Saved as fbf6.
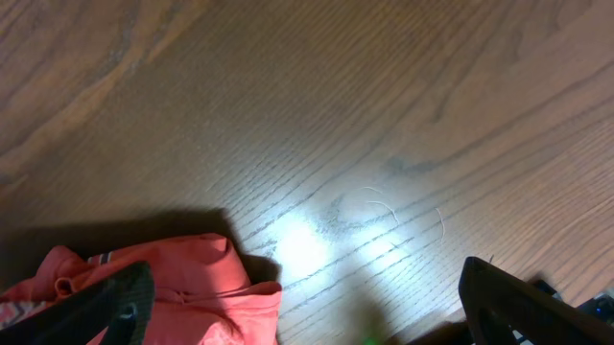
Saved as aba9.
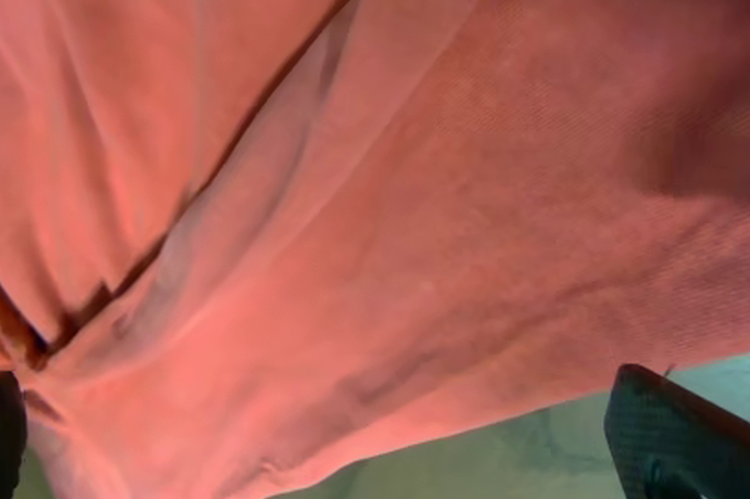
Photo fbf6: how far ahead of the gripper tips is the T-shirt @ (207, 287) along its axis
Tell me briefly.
Around 11.8 centimetres to go.

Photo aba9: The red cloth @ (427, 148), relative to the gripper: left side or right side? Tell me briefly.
My answer: right.

